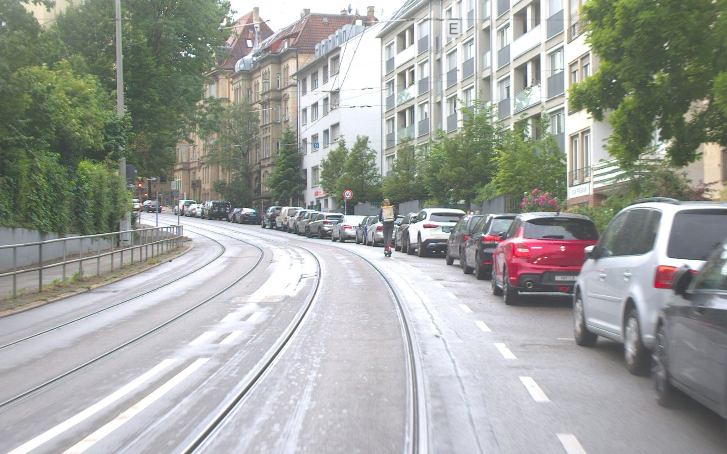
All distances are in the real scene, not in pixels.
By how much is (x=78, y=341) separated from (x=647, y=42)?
10.2 m

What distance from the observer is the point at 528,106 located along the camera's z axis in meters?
69.2

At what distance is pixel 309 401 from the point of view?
1045 cm

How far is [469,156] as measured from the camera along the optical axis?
208 feet

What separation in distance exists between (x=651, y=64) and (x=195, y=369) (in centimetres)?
1119

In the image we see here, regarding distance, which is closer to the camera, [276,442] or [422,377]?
[276,442]

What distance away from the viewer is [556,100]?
6321cm

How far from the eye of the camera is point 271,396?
35.3 feet

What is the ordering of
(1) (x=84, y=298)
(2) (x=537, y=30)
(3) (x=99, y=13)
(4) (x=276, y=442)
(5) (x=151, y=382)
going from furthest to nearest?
(3) (x=99, y=13), (2) (x=537, y=30), (1) (x=84, y=298), (5) (x=151, y=382), (4) (x=276, y=442)

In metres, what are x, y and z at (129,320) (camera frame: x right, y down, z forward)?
(-3.28, 1.31, 18.62)

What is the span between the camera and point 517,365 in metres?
13.0

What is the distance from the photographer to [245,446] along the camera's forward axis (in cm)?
845

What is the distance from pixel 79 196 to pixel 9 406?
91.6 feet

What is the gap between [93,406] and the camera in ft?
34.3

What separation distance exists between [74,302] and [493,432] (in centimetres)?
1436

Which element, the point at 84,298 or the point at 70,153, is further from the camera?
the point at 70,153

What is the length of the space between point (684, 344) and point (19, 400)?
5.29m

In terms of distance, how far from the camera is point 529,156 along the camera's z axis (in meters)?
59.0

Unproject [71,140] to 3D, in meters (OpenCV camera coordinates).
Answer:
(-8.71, -2.57, 39.69)

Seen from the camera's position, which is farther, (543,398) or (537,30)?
(537,30)

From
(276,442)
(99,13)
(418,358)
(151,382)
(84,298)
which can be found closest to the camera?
(276,442)

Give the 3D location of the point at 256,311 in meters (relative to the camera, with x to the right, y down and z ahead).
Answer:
(-1.60, 1.26, 19.91)

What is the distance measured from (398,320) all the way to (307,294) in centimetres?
573
